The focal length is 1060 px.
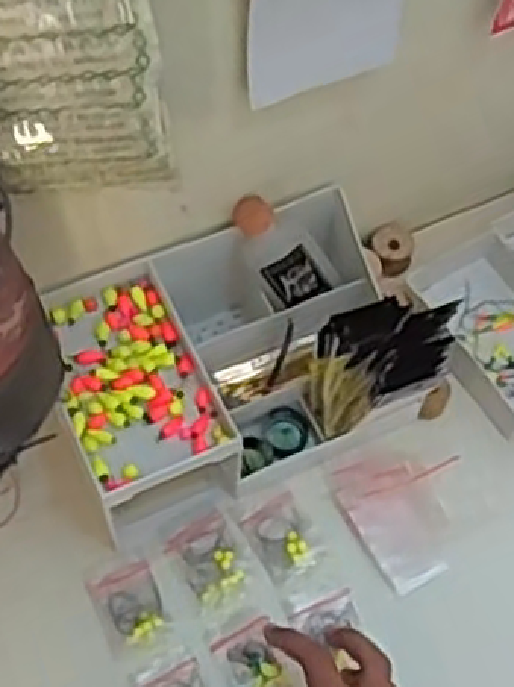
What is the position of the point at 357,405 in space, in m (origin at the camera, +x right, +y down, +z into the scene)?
(0.064, 0.040, 0.684)

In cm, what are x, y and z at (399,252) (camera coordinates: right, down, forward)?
(10.6, -6.7, 79.4)

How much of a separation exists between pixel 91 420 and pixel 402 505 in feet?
0.69

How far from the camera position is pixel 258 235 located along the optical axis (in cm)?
68.5

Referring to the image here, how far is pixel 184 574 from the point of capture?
0.68 m

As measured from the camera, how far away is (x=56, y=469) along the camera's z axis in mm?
705

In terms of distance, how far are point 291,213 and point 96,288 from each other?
0.14 meters

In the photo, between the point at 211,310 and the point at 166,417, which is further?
the point at 211,310

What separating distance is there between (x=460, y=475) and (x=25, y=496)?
29.4cm

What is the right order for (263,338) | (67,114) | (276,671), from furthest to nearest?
(263,338), (276,671), (67,114)

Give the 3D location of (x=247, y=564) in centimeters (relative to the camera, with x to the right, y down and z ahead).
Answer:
(-0.6, 14.3, 68.2)

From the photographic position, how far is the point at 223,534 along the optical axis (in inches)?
27.22

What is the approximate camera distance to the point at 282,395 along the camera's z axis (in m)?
0.73

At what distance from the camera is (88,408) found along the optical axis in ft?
2.12

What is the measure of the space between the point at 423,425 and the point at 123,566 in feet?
0.74

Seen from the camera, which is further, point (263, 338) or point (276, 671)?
point (263, 338)

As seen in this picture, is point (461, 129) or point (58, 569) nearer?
point (58, 569)

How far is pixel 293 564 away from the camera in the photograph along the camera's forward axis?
0.69 m

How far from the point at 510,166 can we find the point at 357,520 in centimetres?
28.9

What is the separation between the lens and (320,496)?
0.71m

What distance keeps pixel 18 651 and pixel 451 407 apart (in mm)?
329

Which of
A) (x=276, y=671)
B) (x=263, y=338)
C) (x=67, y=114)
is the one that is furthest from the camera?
(x=263, y=338)

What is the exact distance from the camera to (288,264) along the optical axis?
0.71 m
